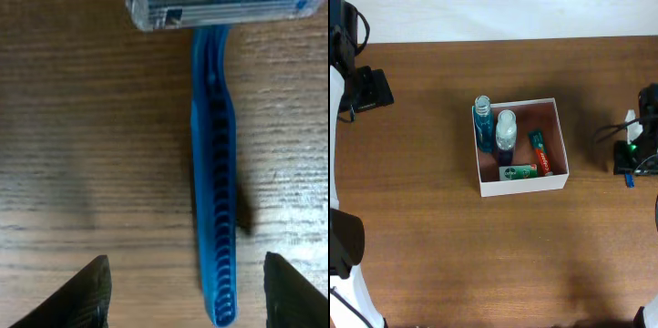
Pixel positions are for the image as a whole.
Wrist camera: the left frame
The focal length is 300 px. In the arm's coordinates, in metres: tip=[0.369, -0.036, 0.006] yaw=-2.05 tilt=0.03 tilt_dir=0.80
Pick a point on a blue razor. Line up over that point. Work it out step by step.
Blue razor: at (215, 182)
Where the gripper would land: (180, 240)
Gap right in the picture ≈ 0.010 m
Gap up in the picture ≈ 0.028 m
Picture right, in the arm's axes = (cos(yaw), sin(yaw)) = (cos(-2.05), sin(-2.05)) = (-0.461, -0.887)
Picture up, in the arm's axes = (-sin(yaw), cos(yaw)) = (0.887, -0.461)
Move = gap right × picture right + gap up × picture up = 0.010 × (-0.461, -0.887) + 0.028 × (0.887, -0.461) = (0.020, -0.022) m
Target = tip + move = (0.369, -0.036) + (0.020, -0.022) = (0.389, -0.058) m
Length of the move = √(0.020² + (-0.022)²) = 0.030 m
Lined up to begin with (within 0.02 m)? 0.030 ≥ 0.02, so no
